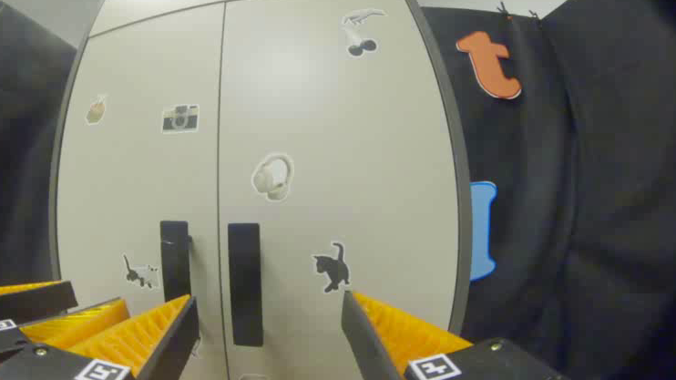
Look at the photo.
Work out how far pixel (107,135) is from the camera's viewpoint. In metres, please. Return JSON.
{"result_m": 0.265}

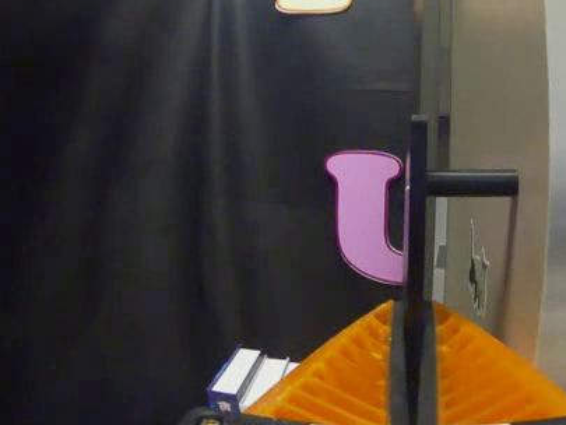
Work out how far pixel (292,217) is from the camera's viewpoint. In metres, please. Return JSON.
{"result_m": 0.299}

